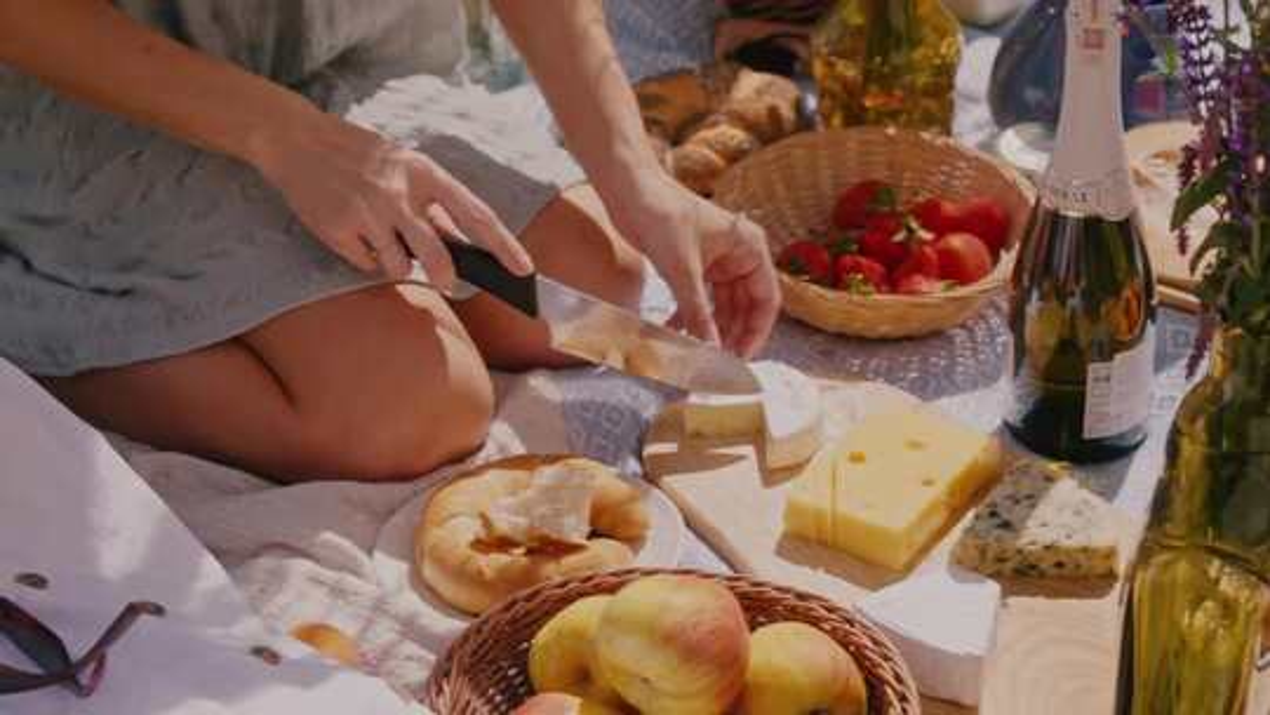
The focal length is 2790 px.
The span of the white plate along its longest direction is 23cm.
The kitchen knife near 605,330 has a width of 5cm.
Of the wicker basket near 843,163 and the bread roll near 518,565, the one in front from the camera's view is the bread roll.
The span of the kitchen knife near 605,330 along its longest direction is 26cm.
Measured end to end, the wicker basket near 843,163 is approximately 27cm.
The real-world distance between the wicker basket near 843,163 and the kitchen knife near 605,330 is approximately 46cm.
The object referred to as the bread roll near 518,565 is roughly 17cm long.
